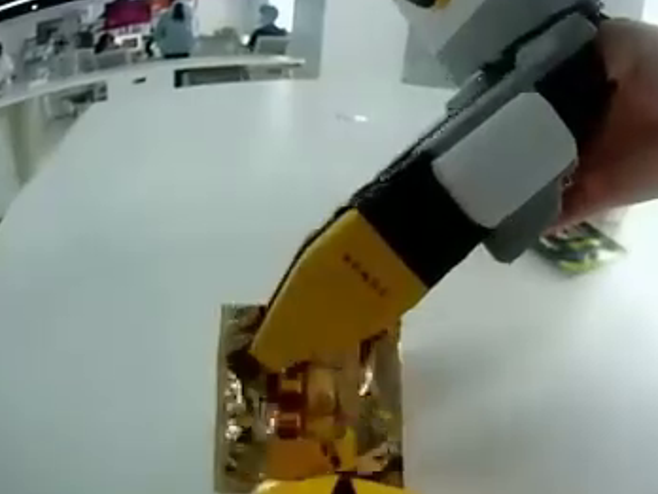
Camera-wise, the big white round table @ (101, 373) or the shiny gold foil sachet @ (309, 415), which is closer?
the shiny gold foil sachet

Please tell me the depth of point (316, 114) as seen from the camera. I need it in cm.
63.6 centimetres

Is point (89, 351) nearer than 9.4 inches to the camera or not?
yes

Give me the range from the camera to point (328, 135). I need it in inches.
20.1 inches

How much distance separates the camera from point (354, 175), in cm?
37.5 centimetres

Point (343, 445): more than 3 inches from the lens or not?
yes

